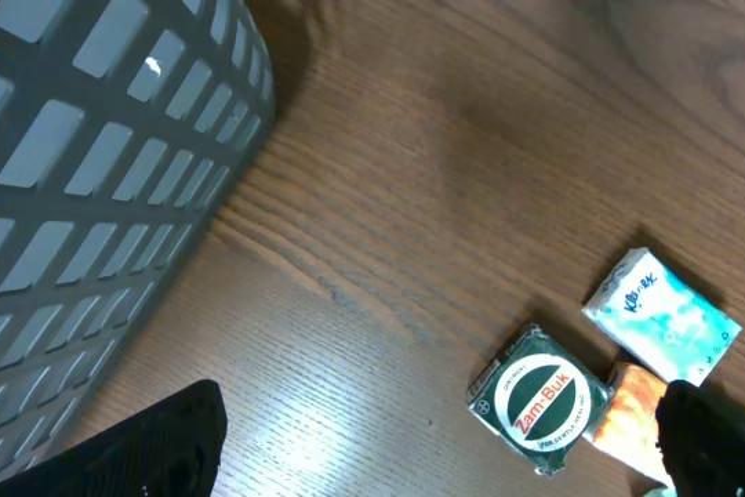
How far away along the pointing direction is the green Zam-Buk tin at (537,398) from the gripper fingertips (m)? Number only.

0.13

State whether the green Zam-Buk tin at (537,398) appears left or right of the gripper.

right

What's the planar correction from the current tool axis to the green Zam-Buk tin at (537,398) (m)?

right 0.06, down 0.12

